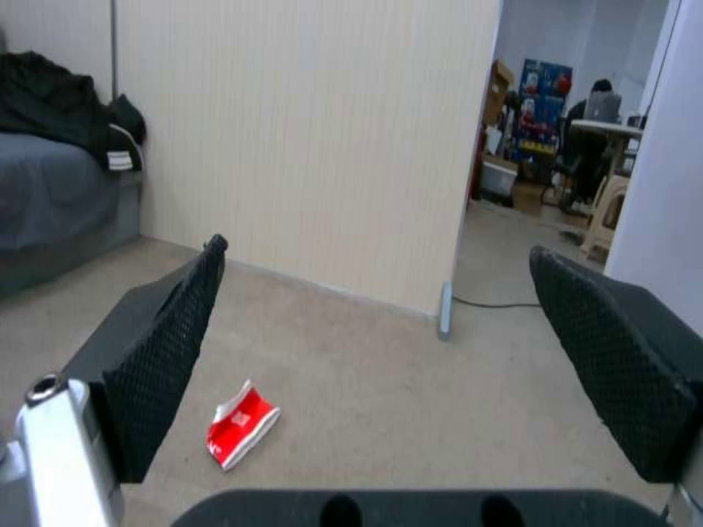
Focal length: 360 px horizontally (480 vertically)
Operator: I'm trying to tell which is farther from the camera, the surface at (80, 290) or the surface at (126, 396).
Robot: The surface at (80, 290).
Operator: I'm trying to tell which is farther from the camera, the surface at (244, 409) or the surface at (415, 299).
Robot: The surface at (415, 299).
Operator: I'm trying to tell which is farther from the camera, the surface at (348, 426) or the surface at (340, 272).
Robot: The surface at (340, 272).
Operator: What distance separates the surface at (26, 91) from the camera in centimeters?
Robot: About 118.0 centimeters.
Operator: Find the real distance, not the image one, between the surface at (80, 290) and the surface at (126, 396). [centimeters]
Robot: About 125.1 centimeters.
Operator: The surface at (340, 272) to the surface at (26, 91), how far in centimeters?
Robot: About 114.2 centimeters.
